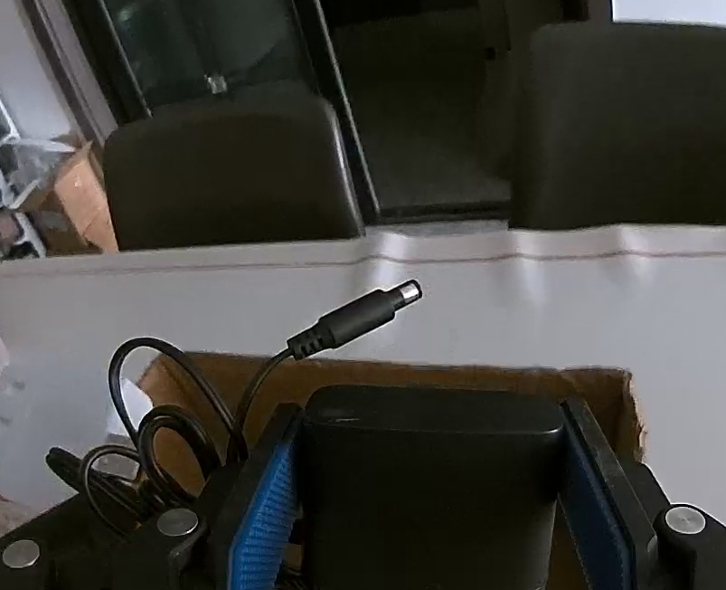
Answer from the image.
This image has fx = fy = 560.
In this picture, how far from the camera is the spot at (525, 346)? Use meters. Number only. 0.408
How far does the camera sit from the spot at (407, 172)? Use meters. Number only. 1.868
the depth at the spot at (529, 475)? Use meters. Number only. 0.100
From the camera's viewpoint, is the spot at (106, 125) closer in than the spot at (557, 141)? Nope.
